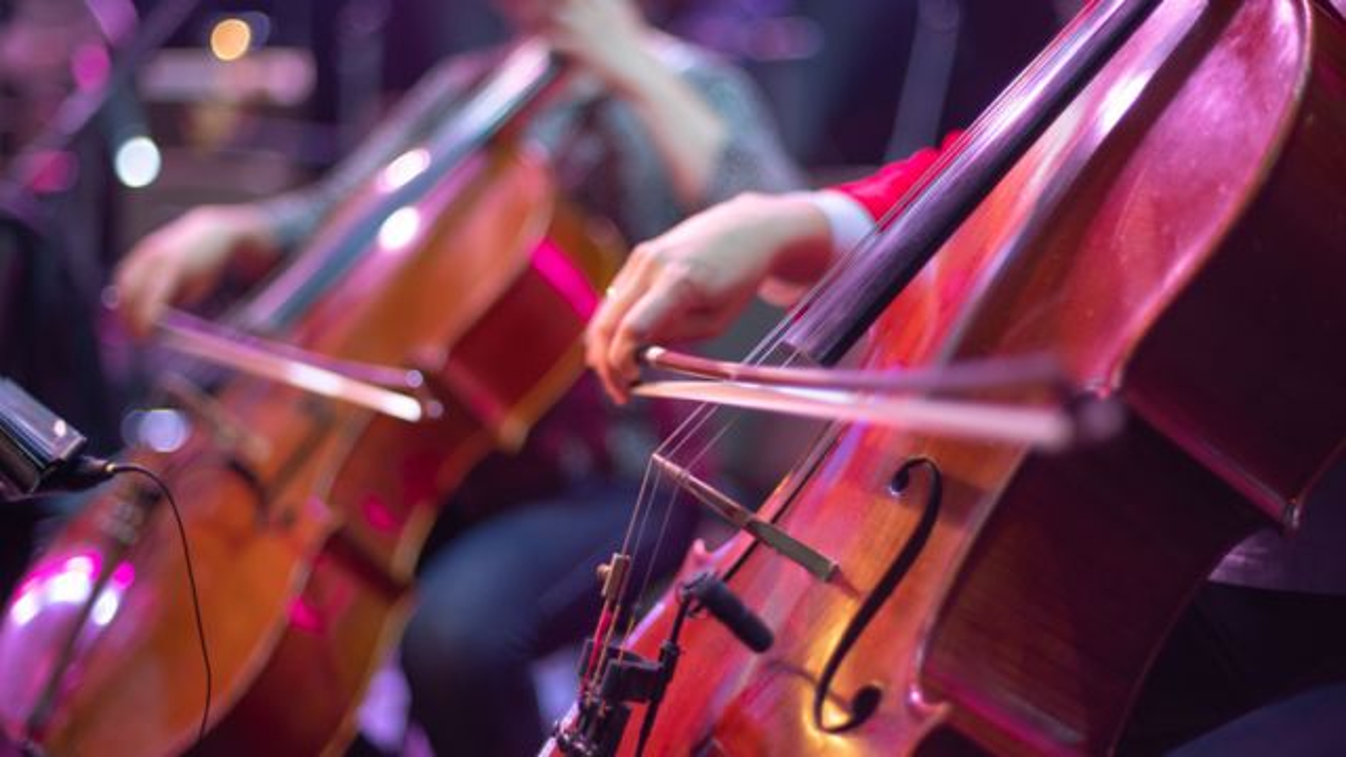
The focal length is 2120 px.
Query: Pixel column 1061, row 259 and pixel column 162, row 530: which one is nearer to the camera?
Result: pixel column 1061, row 259
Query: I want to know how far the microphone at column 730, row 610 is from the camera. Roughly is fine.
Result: 39 inches
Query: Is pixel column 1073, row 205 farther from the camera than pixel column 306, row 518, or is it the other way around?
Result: pixel column 306, row 518
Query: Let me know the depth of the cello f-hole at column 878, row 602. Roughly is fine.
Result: 40 inches
